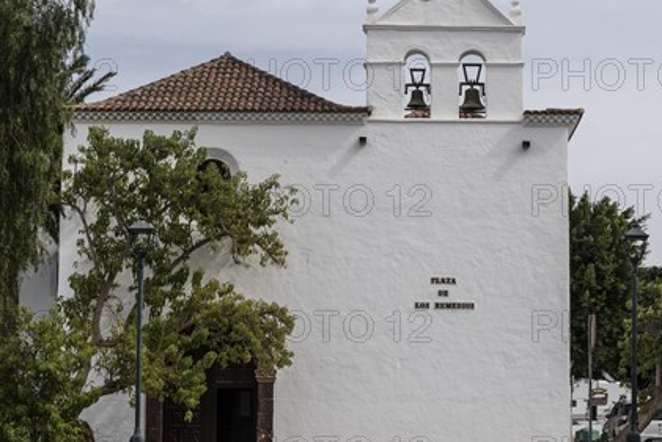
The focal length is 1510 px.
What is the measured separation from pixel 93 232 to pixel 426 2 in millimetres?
8891

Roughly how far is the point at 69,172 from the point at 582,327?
72.6 ft

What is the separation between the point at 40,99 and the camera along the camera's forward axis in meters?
23.1

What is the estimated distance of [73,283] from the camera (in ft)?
103

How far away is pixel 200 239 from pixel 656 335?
34.2ft

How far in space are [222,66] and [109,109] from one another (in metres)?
3.75

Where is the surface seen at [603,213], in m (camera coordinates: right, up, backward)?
(8.82, 0.26, -48.76)

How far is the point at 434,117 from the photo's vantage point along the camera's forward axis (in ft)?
110

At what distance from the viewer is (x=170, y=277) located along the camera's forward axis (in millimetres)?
31429

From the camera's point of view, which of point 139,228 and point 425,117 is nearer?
point 139,228

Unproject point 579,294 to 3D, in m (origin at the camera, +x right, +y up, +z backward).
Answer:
(7.90, -2.35, -47.78)

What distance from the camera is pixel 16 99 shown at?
22.8m

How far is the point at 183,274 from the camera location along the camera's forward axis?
31219mm

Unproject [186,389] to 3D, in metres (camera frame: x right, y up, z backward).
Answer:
(-2.88, -3.35, -30.13)

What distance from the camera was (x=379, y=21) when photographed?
33.4 metres

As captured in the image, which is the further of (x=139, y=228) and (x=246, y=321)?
(x=246, y=321)

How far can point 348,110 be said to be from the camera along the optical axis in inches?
1308

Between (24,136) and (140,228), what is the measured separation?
8.85 feet

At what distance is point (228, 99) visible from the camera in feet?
111

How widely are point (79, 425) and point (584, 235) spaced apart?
23097mm
